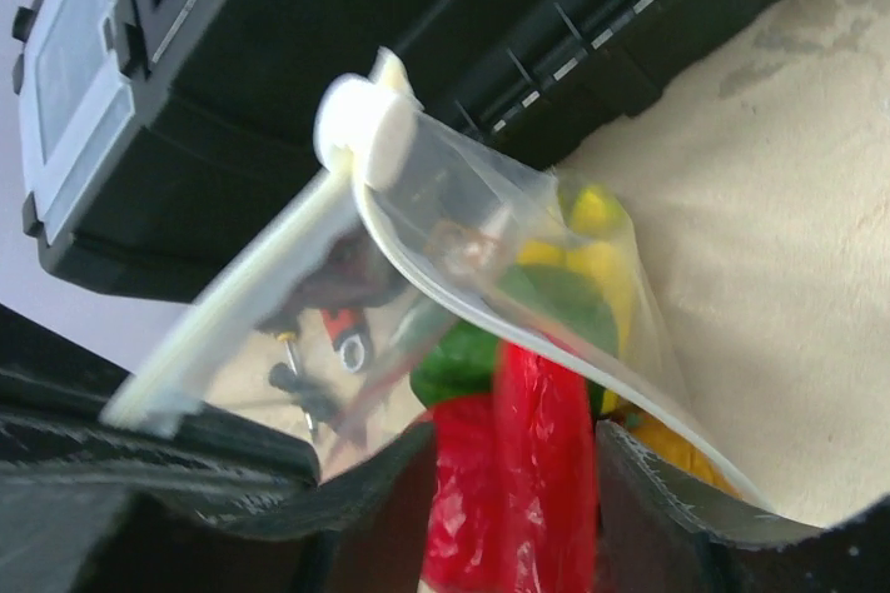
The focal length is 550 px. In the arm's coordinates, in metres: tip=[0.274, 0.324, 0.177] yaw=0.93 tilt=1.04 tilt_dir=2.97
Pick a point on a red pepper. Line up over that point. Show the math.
Red pepper: at (533, 418)
Spot straight below the gripper: (563, 426)
Gap right in the image: about -0.008 m
Gap up in the image: about 0.002 m
Image right, in the arm's axes = (cos(yaw), sin(yaw)) = (cos(0.93), sin(0.93)) = (0.598, 0.802)
Image up, in the arm's axes = (-sin(yaw), cos(yaw)) = (-0.802, 0.598)
Move = gap right * image right + gap up * image up = -0.008 * (0.598, 0.802) + 0.002 * (-0.802, 0.598) = (-0.006, -0.005) m
Target = tip + move = (0.274, 0.324) + (-0.006, -0.005) = (0.268, 0.319) m
Length of the move = sqrt((-0.006)^2 + (-0.005)^2) = 0.008 m
Lined up before moving (within 0.02 m)? 0.008 < 0.02, so yes
